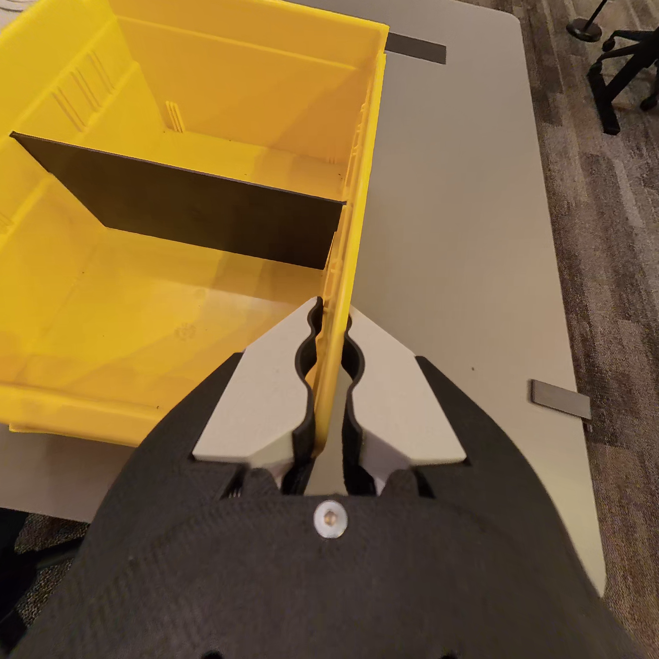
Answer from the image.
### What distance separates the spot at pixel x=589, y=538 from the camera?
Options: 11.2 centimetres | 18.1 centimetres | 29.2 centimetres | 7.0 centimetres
18.1 centimetres

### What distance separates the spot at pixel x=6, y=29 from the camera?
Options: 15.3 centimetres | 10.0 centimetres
15.3 centimetres

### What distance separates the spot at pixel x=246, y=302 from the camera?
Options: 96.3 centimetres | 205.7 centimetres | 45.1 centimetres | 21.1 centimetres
21.1 centimetres

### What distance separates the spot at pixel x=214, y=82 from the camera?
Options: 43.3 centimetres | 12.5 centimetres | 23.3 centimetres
23.3 centimetres

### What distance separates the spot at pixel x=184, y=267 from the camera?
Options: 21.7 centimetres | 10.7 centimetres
21.7 centimetres

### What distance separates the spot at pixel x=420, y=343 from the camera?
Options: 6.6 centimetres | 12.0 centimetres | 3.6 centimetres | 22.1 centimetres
22.1 centimetres

